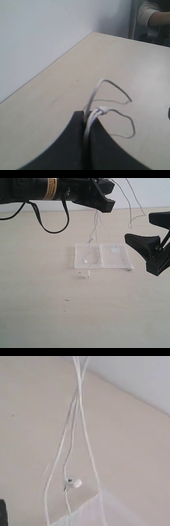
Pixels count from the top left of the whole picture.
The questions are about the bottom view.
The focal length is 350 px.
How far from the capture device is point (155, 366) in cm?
63.0

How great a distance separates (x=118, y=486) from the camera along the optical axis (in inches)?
19.29

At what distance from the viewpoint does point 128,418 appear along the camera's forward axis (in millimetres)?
636

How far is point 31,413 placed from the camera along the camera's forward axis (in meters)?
0.607

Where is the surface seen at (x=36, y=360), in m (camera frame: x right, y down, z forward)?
(-0.106, -0.175, 0.774)

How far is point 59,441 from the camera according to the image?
55.5cm

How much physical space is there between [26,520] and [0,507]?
324mm

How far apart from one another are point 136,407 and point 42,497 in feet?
0.965

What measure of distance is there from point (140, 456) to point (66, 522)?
178mm

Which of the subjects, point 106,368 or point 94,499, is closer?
point 94,499

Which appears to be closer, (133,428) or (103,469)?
(103,469)

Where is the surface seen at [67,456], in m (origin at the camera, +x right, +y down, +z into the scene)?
(-0.025, 0.023, 0.517)

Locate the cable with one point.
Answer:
[79, 396]

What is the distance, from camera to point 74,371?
0.755 metres

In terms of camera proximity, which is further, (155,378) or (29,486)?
(155,378)

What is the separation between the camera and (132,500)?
0.472 m

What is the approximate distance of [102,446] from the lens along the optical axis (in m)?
0.558

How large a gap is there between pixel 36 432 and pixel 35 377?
0.189 m
